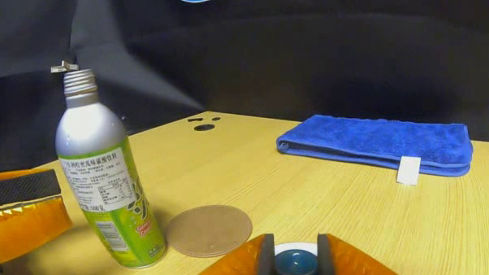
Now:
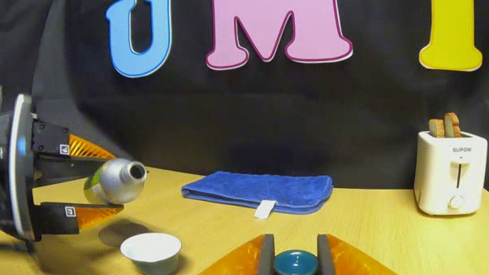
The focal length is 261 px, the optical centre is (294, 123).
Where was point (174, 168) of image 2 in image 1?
[254, 113]
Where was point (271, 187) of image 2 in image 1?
[403, 137]
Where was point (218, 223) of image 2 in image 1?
[351, 193]
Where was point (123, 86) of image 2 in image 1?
[185, 16]
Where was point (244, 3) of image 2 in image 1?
out of view
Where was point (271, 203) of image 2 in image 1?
[415, 161]
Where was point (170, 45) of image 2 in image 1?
out of view
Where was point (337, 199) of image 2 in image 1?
[482, 157]
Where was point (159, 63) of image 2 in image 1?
out of view
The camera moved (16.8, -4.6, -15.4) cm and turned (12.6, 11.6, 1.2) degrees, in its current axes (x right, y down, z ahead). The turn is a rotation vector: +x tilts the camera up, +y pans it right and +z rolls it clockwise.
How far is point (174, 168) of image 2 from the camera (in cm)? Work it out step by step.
In image 1: (254, 113)
Lens distortion: too large to triangulate
Depth ≈ 82.7 cm
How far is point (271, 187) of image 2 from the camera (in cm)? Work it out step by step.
In image 1: (403, 137)
Lens distortion: too large to triangulate
Depth ≈ 64.4 cm
